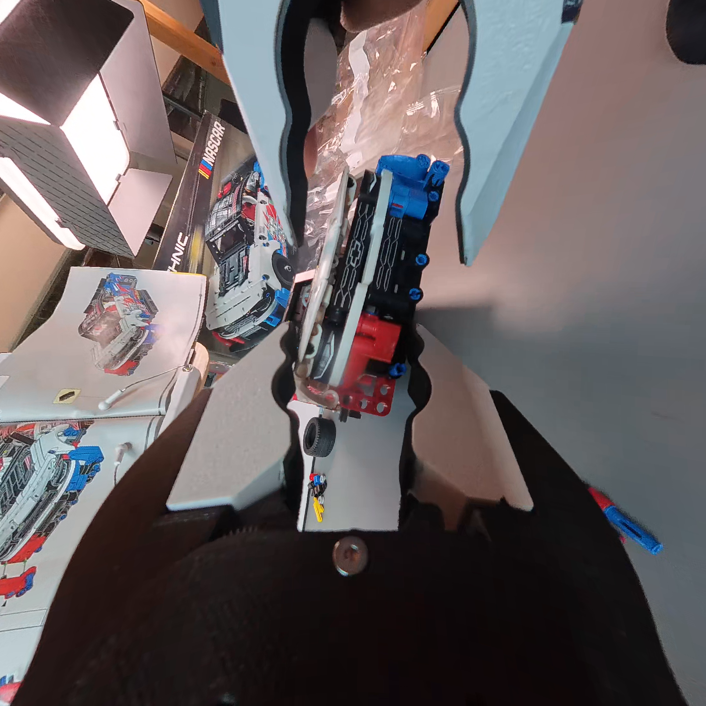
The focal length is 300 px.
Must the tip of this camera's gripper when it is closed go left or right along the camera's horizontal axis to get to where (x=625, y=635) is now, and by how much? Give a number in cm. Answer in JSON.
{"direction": "right", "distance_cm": 4.1}

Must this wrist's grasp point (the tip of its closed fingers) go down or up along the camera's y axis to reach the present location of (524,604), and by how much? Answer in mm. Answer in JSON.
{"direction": "down", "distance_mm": 52}

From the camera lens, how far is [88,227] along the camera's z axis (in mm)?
417

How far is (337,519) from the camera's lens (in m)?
0.28

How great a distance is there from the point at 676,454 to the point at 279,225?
1.906ft

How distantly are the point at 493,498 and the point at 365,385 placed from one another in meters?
0.07

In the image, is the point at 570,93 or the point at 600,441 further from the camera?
the point at 570,93

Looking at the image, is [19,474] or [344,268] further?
[19,474]

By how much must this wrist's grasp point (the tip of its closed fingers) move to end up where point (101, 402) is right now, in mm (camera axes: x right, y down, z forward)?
(-279, 69, 175)

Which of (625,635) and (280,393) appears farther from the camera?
(280,393)

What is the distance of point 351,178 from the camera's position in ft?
0.44

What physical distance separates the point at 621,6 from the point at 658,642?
30.1 centimetres

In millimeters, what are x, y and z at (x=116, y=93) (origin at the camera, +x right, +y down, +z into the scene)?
(-341, -373, 426)

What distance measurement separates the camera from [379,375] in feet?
0.42

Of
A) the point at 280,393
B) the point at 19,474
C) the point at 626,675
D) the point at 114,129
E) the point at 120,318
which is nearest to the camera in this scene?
the point at 626,675

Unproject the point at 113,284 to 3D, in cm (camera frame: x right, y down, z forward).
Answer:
(-36.9, -10.6, 45.6)

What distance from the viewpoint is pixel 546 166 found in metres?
0.19

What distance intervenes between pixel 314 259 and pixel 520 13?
0.52 meters

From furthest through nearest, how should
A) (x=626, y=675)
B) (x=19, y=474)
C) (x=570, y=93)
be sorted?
(x=19, y=474) > (x=570, y=93) > (x=626, y=675)

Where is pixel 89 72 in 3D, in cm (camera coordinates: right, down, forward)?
(-26.2, -27.9, 29.4)

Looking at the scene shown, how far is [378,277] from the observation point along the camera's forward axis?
0.375 feet

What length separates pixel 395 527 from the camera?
21.4 centimetres

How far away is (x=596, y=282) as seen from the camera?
14.4 cm

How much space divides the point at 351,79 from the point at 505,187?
51.9cm

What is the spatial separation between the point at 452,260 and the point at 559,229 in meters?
0.08

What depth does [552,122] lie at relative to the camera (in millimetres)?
195

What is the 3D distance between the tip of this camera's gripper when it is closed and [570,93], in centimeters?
20.9
